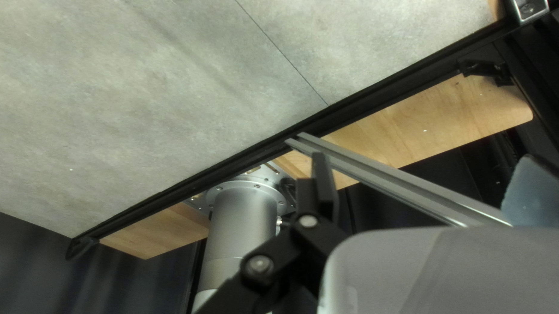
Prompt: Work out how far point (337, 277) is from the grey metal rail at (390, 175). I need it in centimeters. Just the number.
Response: 20.3

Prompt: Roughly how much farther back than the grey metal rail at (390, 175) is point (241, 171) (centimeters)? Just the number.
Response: 16.5

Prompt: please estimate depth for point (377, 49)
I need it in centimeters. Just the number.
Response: 29.6

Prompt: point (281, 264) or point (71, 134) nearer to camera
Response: point (281, 264)

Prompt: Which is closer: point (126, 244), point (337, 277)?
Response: point (337, 277)

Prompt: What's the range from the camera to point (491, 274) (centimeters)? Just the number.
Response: 6.9

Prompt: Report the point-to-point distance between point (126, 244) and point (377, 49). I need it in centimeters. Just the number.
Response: 61.6

